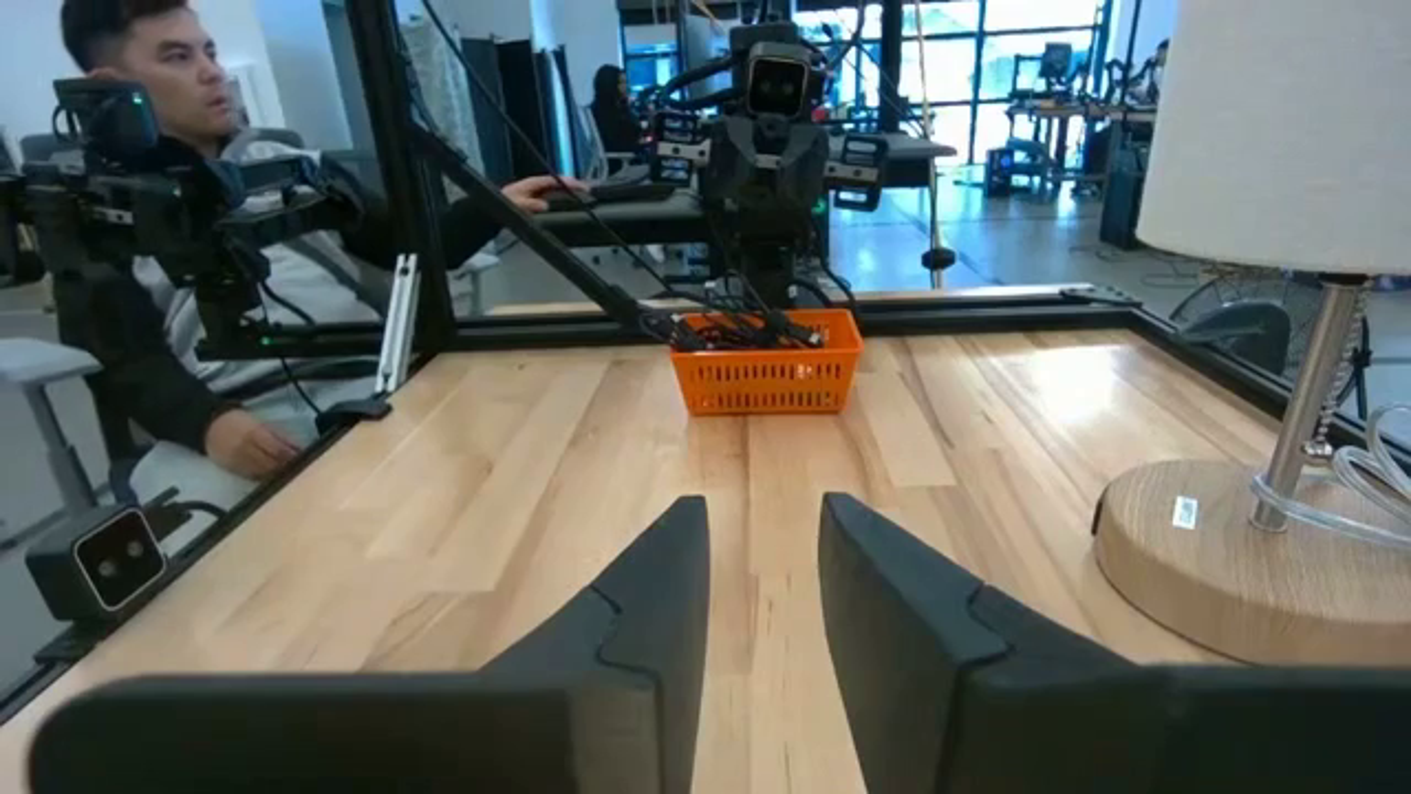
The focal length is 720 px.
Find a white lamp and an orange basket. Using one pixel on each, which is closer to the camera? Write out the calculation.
White lamp: at (1282, 151), depth ≈ 24.6 cm
Orange basket: at (737, 382), depth ≈ 56.1 cm
Depths: 24.6 < 56.1
Answer: white lamp
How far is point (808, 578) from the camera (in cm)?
38.0
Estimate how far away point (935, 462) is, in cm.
49.1
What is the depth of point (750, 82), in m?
0.552
